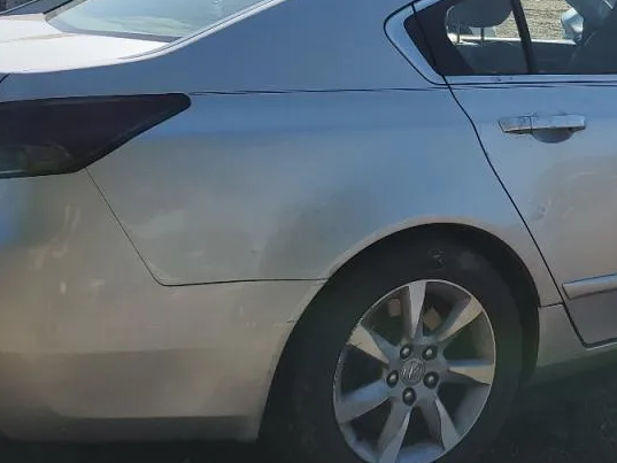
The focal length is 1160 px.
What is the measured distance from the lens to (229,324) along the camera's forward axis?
290 cm

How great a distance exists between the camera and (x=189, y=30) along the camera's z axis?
3.23 meters

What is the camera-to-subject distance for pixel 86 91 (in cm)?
282

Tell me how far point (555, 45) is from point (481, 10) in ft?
0.98

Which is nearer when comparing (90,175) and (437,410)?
(90,175)

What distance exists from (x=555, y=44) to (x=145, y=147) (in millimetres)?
1388

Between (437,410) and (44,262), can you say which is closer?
(44,262)

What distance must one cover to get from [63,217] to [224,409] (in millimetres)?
638

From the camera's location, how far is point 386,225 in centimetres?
299

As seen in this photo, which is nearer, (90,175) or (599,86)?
(90,175)

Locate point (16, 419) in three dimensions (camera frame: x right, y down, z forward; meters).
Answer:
(-0.69, 0.45, 2.92)

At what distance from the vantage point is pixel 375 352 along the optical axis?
3119 mm

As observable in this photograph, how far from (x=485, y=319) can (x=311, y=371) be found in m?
0.57

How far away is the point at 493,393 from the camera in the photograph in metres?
3.32

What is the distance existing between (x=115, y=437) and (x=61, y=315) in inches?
15.4

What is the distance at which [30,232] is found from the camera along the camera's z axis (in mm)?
2755

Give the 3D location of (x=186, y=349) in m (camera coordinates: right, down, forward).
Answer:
(-0.29, 0.29, 2.89)

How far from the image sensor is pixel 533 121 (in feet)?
10.7

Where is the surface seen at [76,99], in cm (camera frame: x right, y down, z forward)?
(-54, -31, 281)

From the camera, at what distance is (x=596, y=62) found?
3546 mm

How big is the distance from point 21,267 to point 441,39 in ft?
4.25
